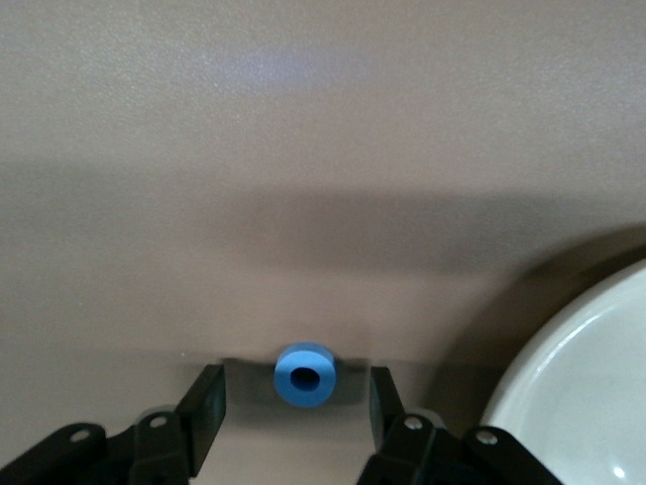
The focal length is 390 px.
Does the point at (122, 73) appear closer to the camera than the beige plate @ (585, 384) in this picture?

Yes

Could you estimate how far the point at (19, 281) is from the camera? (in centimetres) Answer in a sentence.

The point at (19, 281) lies at roughly 15.1 cm from the camera.

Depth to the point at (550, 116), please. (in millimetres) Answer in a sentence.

The point at (550, 116) has a depth from the camera of 137 mm.

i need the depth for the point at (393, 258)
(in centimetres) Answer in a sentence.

The depth of the point at (393, 258) is 14.9 cm.

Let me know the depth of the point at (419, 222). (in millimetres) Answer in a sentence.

In camera coordinates, the point at (419, 222) has a depth of 145 mm.

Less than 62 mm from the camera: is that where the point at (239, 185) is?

No

